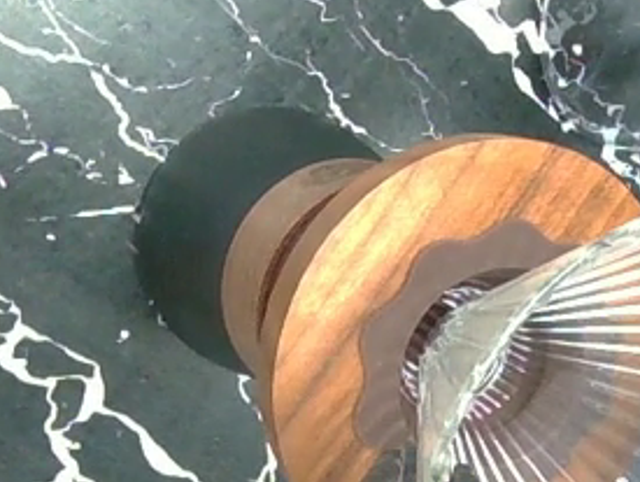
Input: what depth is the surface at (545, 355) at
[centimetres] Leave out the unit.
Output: 20.4
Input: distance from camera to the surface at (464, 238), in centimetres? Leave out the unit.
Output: 18.6
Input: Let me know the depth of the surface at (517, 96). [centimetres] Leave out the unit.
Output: 34.9
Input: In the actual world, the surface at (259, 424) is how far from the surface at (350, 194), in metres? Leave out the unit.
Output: 0.175
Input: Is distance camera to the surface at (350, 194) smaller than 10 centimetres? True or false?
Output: false
